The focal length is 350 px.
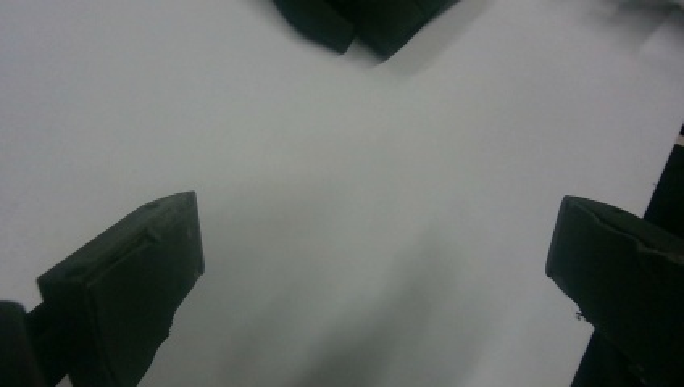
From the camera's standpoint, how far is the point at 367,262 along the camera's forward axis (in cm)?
14.7

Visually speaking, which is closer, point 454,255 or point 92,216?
point 92,216

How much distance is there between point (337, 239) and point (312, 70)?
106 millimetres

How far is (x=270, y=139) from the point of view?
0.556 feet

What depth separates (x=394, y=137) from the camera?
0.614ft

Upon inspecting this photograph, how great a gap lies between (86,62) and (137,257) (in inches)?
6.23

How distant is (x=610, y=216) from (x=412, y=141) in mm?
121

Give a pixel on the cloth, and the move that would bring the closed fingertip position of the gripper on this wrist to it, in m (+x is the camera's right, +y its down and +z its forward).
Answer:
[363, 20], offset (0.003, -0.108, 0.088)

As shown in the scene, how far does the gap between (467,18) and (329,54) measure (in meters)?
0.128

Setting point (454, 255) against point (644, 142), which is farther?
point (644, 142)

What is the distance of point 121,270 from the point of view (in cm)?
6.0

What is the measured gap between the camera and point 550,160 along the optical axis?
20.5 centimetres

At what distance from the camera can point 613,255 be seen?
7.0 cm

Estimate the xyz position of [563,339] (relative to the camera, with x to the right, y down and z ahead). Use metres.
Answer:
(0.095, 0.062, 0.148)

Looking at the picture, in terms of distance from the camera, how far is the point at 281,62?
199mm

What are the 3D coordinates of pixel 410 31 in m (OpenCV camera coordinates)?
(0.041, -0.098, 0.211)

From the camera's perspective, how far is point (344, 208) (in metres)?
0.158
